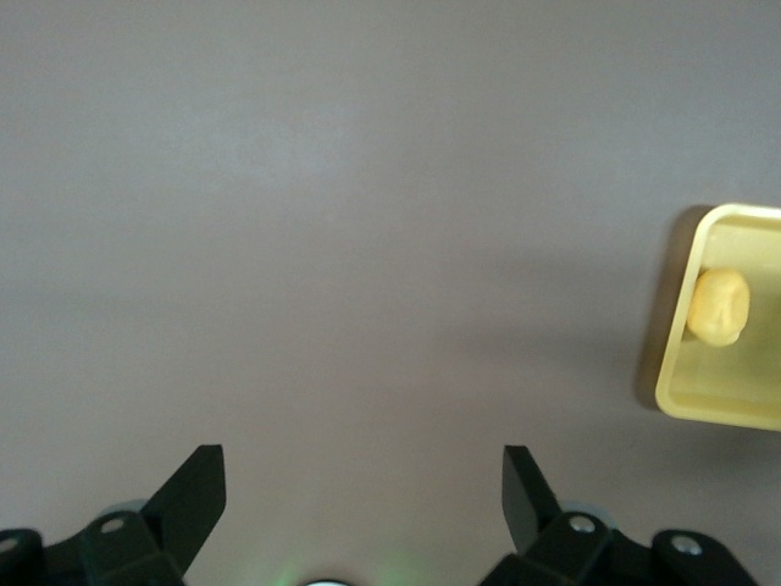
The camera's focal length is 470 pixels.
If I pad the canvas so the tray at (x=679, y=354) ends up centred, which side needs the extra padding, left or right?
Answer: right
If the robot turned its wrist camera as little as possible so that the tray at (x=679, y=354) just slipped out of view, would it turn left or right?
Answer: left
